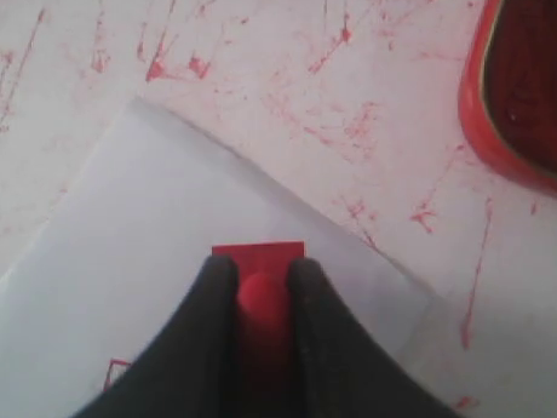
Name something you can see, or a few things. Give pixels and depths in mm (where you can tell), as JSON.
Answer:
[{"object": "white paper", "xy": [178, 199], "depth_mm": 180}, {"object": "red stamp", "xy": [264, 328], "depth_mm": 106}, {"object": "small red imprint", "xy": [118, 370]}]

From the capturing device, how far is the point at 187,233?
7.05 inches

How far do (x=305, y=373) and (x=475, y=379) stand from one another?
0.095 m

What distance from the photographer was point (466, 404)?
0.172 m

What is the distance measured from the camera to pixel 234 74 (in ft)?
0.608

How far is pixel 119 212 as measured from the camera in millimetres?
180

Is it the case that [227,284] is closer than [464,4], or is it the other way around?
[227,284]

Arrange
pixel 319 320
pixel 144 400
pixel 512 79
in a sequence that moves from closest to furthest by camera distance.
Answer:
pixel 144 400 → pixel 319 320 → pixel 512 79

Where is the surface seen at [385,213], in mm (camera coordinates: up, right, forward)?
(-1, 32, 179)

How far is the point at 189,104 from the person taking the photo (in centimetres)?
18.4

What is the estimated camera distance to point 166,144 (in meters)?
0.182

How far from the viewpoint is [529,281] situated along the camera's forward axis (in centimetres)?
17.6

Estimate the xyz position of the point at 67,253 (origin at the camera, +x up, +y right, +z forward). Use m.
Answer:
(-0.013, -0.063, 0.178)

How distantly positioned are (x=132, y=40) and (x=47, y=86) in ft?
0.099

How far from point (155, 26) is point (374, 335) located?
116mm

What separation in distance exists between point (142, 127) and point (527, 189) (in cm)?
11.7

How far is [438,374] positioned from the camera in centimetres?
17.3

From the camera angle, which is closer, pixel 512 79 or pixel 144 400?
pixel 144 400
